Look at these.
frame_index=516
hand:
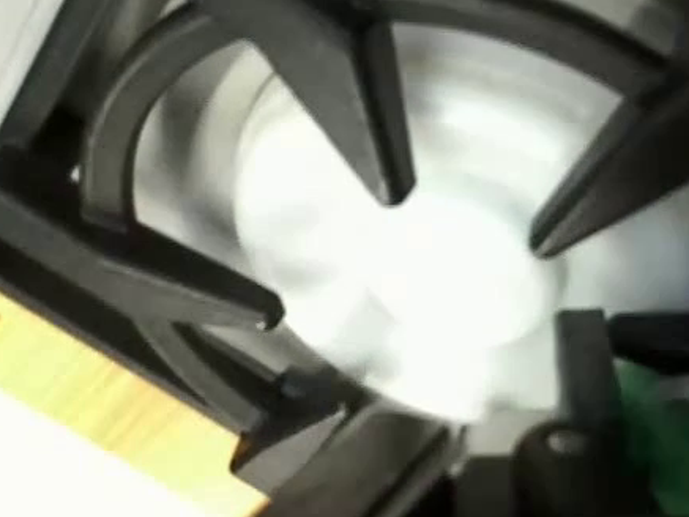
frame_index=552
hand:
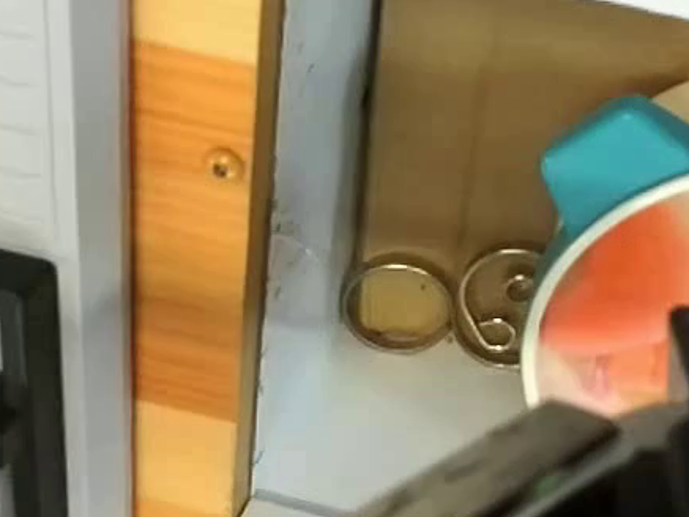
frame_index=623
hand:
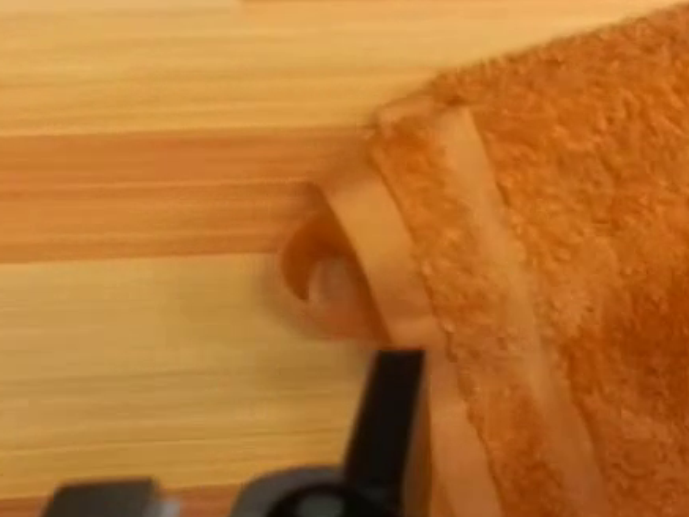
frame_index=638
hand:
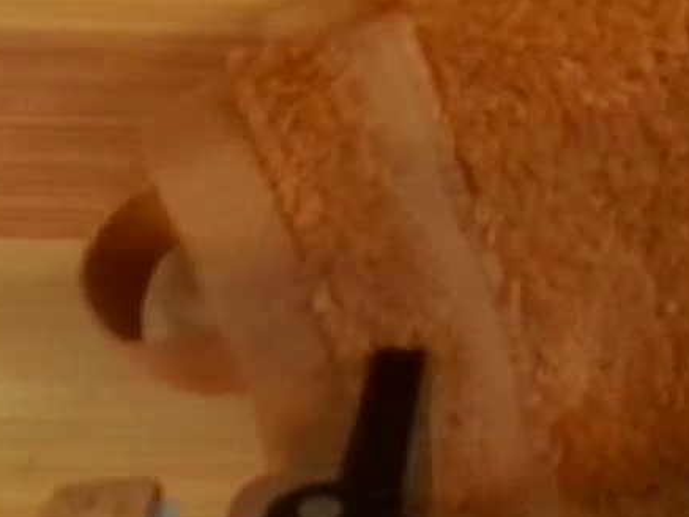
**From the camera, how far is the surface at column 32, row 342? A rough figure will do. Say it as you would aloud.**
nineteen centimetres

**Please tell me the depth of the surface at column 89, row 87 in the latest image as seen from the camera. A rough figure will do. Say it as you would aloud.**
eighteen centimetres

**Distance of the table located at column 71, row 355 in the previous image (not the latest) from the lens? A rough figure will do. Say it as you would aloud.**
thirty centimetres

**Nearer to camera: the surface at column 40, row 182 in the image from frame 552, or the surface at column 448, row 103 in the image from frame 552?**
the surface at column 40, row 182 in the image from frame 552

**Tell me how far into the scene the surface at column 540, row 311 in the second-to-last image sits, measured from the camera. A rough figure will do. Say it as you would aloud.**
twenty-seven centimetres

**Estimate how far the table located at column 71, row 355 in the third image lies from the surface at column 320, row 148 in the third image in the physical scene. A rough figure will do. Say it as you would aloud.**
eight centimetres

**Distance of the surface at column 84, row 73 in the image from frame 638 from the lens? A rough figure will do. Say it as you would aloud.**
eighteen centimetres

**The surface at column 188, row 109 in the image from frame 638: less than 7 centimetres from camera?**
no

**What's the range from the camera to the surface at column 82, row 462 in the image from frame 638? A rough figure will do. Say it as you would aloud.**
twenty centimetres

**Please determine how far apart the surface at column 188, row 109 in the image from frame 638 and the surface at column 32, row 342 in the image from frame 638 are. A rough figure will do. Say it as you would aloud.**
five centimetres

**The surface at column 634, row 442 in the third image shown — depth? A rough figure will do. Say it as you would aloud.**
twenty-eight centimetres

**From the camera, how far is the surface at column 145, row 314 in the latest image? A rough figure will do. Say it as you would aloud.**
nineteen centimetres

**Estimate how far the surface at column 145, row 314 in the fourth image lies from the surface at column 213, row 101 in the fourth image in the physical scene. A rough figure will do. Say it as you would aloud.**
four centimetres

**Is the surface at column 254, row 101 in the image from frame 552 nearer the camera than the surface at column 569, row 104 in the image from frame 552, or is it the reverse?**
the surface at column 254, row 101 in the image from frame 552

